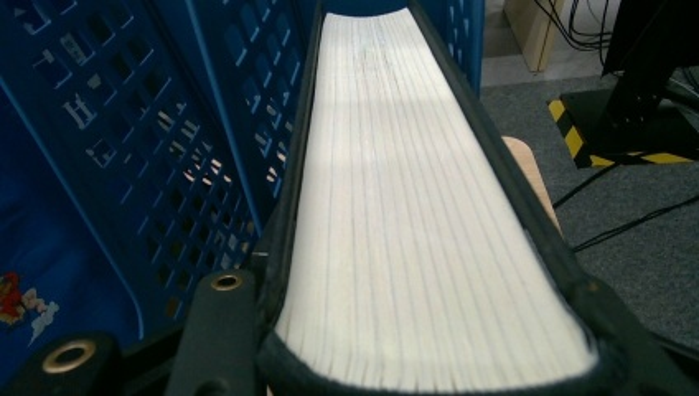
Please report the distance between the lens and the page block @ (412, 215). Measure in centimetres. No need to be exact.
8 cm
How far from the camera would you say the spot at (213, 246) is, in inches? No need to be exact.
10 in
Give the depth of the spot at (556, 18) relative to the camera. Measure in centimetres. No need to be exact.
129 cm
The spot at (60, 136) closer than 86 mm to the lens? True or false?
false
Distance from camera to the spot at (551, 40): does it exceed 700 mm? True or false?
true
